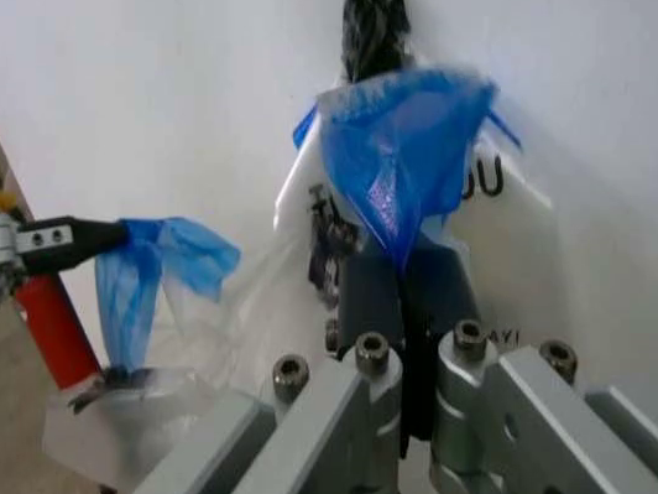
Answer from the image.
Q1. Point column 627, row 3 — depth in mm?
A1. 356 millimetres

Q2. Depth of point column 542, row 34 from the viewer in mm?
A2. 391 millimetres

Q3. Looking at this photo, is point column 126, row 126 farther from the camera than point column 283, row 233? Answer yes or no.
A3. Yes

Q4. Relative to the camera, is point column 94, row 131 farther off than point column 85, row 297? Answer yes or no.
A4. No

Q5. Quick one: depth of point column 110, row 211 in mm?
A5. 742 millimetres

